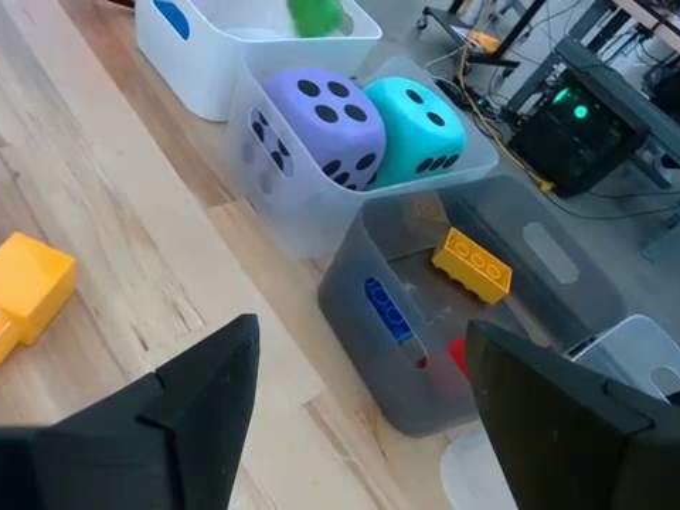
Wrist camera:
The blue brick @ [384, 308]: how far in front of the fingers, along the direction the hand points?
5 in.
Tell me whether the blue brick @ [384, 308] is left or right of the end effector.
Right, as far as I can tell.
